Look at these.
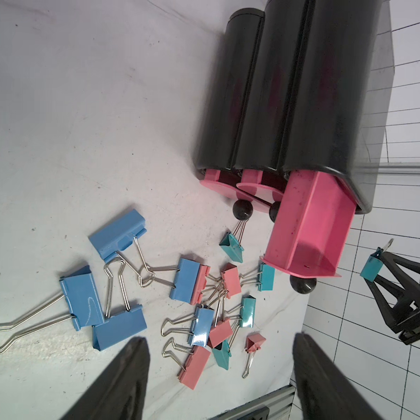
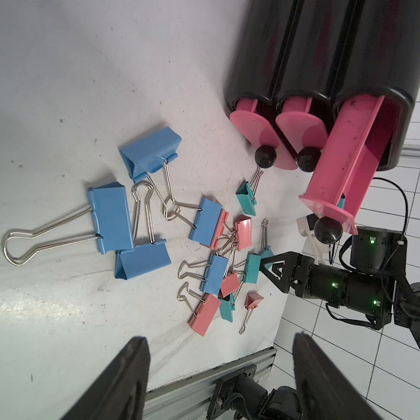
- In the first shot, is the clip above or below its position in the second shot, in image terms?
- below
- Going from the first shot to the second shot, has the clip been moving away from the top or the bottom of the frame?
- the bottom
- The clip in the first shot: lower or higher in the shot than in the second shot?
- lower
